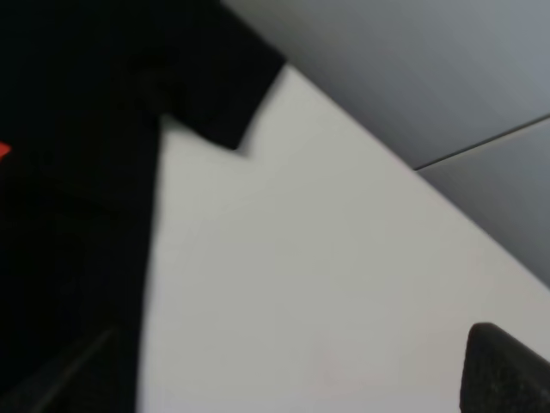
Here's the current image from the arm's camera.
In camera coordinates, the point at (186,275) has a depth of 40.5 cm.
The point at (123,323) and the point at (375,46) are 34.0 cm apart.
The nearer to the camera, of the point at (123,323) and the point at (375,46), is the point at (123,323).
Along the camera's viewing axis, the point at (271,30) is 55.3 cm out.
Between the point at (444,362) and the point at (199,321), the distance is 21.3 cm.
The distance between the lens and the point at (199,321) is 40.3 cm.
